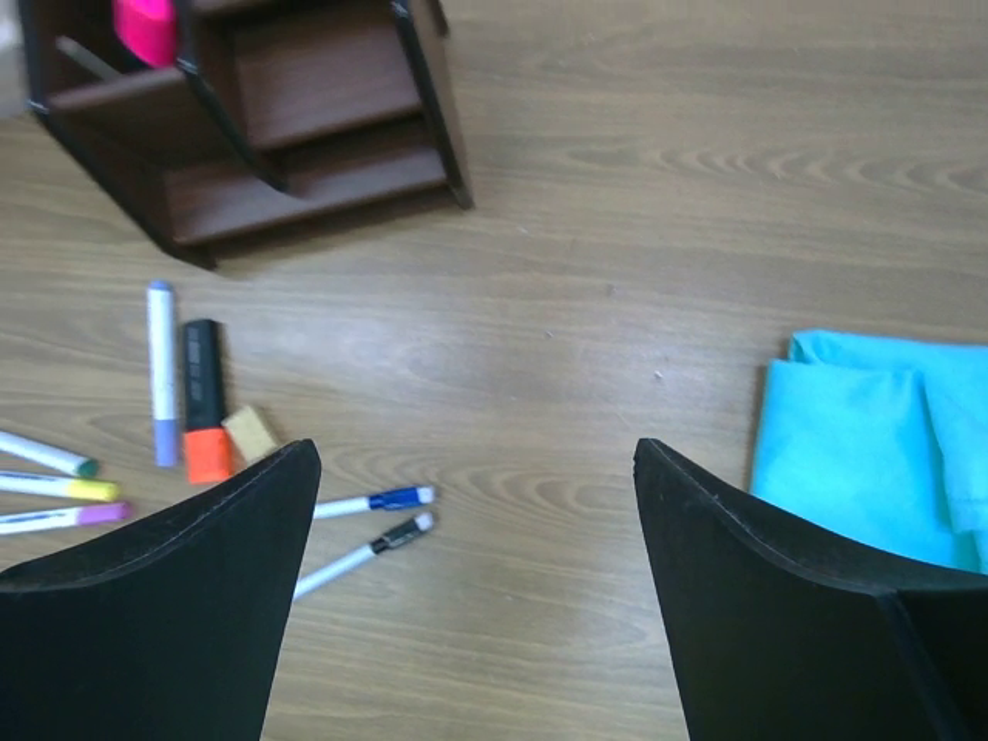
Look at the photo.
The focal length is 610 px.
A vertical line starts at the photo's centre and slides sideways. To cross the organiser at <297, 111> before reaching a side edge, which way should it slide, left or right?
Answer: left
To get the organiser at <297, 111> out of the picture by the shortest sideways route, do I slide it right or left?
Answer: left
